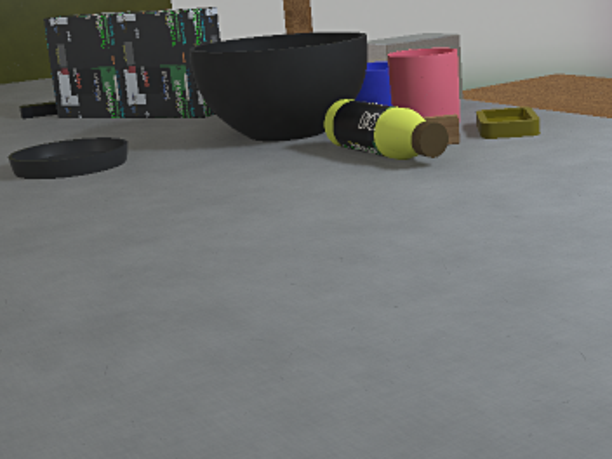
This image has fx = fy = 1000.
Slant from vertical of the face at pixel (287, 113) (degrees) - 36°
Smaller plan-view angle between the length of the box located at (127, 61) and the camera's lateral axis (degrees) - 26°
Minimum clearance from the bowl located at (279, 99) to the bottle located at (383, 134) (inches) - 1.1 inches
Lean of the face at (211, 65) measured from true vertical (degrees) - 3°
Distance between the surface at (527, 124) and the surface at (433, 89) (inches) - 4.7 inches
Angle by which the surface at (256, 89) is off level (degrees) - 75°
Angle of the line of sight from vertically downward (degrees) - 74°
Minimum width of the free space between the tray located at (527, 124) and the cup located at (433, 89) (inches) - 1.1 inches
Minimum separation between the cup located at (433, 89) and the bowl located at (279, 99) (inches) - 0.8 inches
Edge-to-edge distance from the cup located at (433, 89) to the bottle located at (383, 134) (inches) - 2.8 inches
